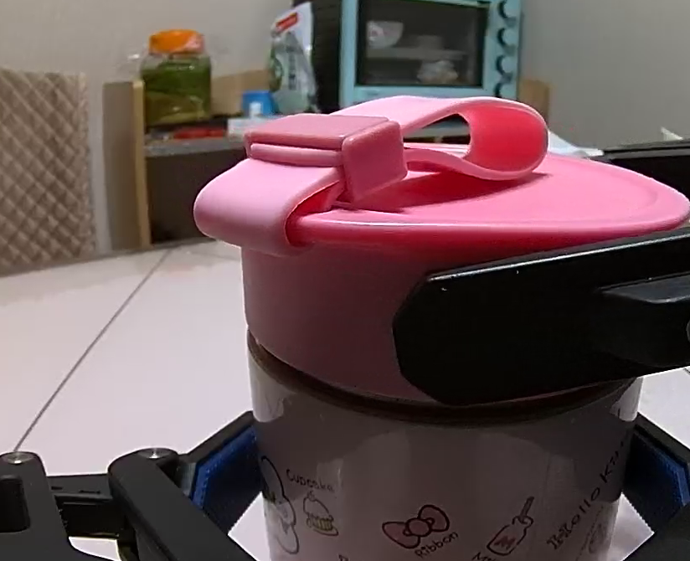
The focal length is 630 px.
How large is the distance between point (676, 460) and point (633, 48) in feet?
3.830

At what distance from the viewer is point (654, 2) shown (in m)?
0.983

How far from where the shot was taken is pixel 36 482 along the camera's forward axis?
0.087 metres

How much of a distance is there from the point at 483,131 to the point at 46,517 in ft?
0.331

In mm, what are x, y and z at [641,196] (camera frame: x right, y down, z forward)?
(53, -15, 104)

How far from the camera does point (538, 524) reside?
9.6cm

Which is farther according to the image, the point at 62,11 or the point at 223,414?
the point at 62,11

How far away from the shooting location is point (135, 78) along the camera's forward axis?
3.772 ft

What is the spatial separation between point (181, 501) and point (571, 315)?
0.206ft

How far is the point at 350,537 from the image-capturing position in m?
0.103

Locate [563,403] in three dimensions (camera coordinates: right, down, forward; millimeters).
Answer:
(33, 19, 90)

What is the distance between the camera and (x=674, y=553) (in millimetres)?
66

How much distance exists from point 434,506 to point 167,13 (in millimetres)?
1288

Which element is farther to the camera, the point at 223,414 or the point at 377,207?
the point at 223,414

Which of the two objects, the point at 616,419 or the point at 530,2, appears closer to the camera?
the point at 616,419

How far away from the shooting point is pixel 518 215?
90mm

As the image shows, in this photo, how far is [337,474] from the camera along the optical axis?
100 millimetres

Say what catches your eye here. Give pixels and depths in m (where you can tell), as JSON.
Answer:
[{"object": "translucent pink cartoon-printed bottle", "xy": [438, 494], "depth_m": 0.093}, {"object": "pale tiled counter", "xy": [19, 335], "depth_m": 0.379}, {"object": "round pink screw cap", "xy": [371, 251], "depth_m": 0.084}, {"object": "turquoise toaster oven", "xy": [429, 38], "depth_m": 1.227}, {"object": "pink silicone carry strap", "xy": [429, 146]}]
